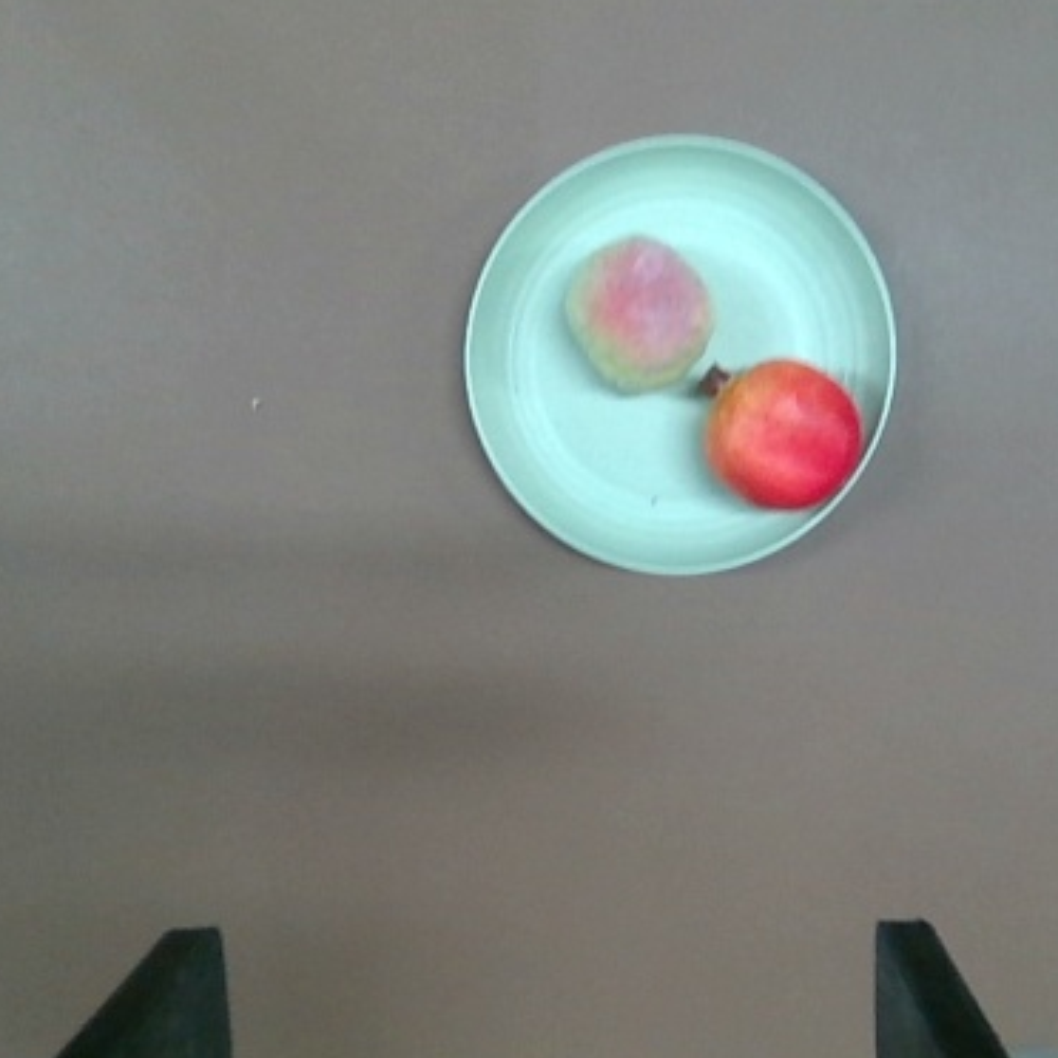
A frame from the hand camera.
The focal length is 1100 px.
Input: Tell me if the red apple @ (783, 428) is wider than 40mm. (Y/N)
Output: Y.
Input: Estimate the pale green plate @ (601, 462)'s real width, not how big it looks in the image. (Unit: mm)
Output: 227
